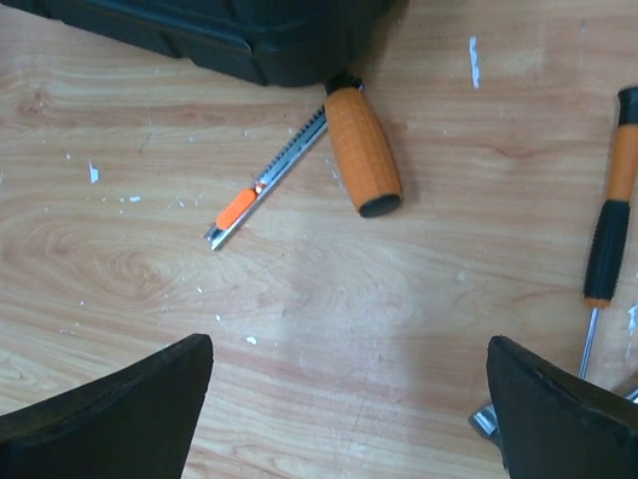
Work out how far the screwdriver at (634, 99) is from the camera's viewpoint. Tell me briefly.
The screwdriver at (634, 99) lies at roughly 194 millimeters from the camera.

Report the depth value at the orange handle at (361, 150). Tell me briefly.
The orange handle at (361, 150) has a depth from the camera of 222 millimeters.

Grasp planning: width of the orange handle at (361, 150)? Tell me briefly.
A grasp on the orange handle at (361, 150) requires a jaw opening of about 26 millimeters.

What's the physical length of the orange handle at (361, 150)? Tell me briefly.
From one end to the other, the orange handle at (361, 150) is roughly 65 millimeters.

